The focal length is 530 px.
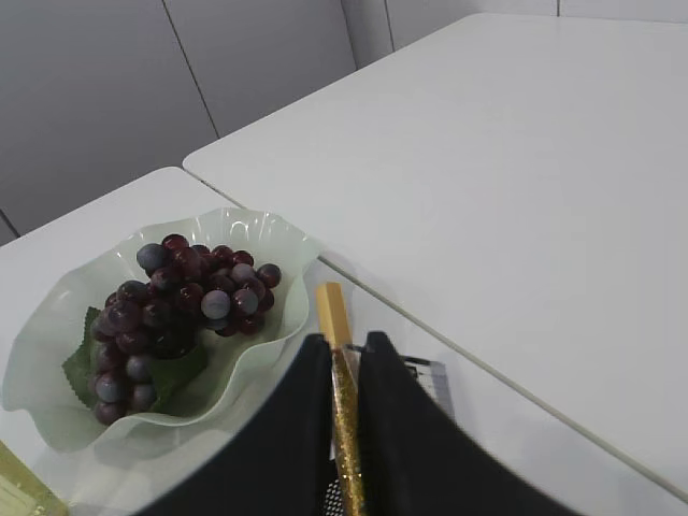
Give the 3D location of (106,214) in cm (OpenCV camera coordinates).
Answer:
(-28.6, -2.8, 63.4)

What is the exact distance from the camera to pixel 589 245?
1.291ft

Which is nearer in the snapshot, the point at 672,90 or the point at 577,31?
the point at 672,90

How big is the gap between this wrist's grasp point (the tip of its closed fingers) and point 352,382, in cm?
1.0

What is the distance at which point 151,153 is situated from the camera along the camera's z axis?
3.459ft

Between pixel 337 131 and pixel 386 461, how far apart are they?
62.1cm

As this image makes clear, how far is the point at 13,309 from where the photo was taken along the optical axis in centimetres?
51.4

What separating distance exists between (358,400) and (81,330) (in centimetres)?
35.1

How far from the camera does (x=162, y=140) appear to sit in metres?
1.06

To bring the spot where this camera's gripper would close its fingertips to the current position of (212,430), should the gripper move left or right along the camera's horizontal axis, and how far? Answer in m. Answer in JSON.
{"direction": "left", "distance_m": 0.084}

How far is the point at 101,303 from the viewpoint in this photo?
0.43 metres

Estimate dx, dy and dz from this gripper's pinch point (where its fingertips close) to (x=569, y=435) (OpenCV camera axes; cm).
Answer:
(11.8, 7.9, 15.9)

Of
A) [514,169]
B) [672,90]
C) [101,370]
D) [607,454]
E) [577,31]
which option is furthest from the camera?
[577,31]

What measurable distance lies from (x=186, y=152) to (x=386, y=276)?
0.80 m

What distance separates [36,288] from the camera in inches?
21.03

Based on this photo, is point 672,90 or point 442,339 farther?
point 672,90

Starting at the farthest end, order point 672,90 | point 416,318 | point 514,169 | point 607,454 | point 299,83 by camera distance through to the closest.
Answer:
point 299,83, point 672,90, point 514,169, point 416,318, point 607,454

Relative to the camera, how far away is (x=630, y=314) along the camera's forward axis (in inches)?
13.15

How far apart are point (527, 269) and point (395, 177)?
0.636 ft

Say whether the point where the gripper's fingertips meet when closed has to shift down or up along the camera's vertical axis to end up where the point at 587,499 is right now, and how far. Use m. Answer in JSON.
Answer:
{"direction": "down", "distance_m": 0.099}

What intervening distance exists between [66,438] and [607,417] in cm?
29.9

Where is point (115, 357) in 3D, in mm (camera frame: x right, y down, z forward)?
(-144, 75, 332)

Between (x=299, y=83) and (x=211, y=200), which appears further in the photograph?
(x=299, y=83)

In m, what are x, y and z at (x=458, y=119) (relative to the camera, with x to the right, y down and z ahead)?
(0.131, -0.138, 0.620)

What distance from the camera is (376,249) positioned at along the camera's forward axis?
452 millimetres

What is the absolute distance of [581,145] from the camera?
1.668 ft

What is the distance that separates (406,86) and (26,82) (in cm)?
63.5
